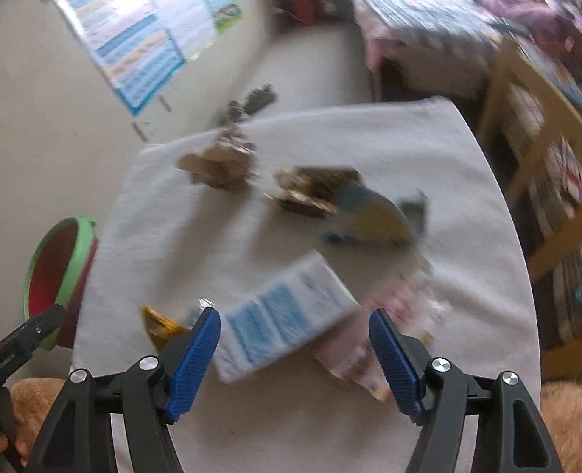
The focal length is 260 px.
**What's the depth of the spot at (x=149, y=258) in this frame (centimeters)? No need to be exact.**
28 cm or so.

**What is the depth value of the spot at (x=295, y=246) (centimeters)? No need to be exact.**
The camera is 24 cm from the spot at (x=295, y=246).

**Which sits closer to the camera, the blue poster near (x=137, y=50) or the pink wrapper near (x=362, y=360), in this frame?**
The pink wrapper is in front.

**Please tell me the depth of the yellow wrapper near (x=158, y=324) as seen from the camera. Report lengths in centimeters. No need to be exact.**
I'd say 19 cm.

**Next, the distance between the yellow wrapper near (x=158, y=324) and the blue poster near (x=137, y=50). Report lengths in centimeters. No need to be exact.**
Estimated: 91 cm.

